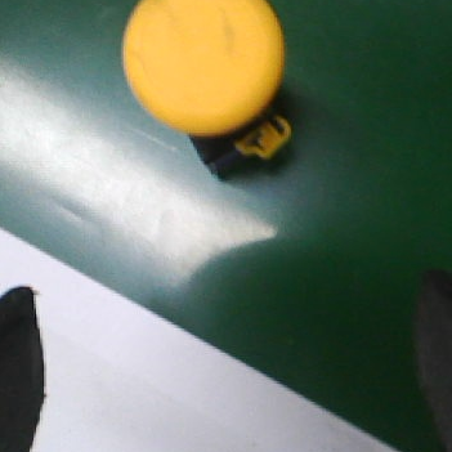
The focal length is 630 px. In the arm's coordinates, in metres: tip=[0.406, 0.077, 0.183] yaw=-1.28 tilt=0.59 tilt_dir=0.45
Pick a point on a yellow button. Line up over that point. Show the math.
Yellow button: at (204, 53)
Where the gripper would land: (261, 313)
Offset right in the image ≈ -0.005 m
Offset up in the image ≈ 0.057 m
Image right, in the arm's axes = (cos(yaw), sin(yaw)) = (cos(-1.28), sin(-1.28)) = (0.287, -0.958)
Image up, in the arm's axes = (-sin(yaw), cos(yaw)) = (0.958, 0.287)
Move = offset right · image right + offset up · image up = -0.005 · (0.287, -0.958) + 0.057 · (0.958, 0.287) = (0.053, 0.021) m
Goal = tip + move = (0.406, 0.077) + (0.053, 0.021) = (0.459, 0.098) m
Length of the move = √(0.053² + 0.021²) = 0.057 m
Lined up before moving (within 0.02 m)? 0.057 ≥ 0.02, so no
